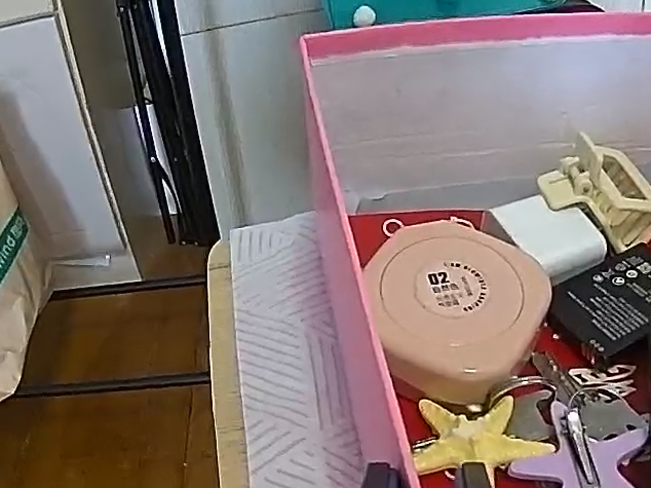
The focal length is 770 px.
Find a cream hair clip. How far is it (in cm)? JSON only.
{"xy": [598, 182], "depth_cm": 33.7}
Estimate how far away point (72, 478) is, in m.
1.03
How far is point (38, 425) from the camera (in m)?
1.10
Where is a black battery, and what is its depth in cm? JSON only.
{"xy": [628, 299], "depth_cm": 31.6}
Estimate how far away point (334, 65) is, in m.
0.32
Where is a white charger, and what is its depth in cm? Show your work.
Location: (548, 237)
Edge pixels: (512, 202), (591, 268)
Apparent size = sqrt((591 - 512)**2 + (268 - 202)**2) = 103 px
True size ~ 4.6 cm
Distance from the camera = focal length * true size / apparent size = 770 * 4.6 / 103 = 34.4 cm
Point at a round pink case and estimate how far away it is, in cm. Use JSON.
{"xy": [456, 308], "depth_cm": 29.0}
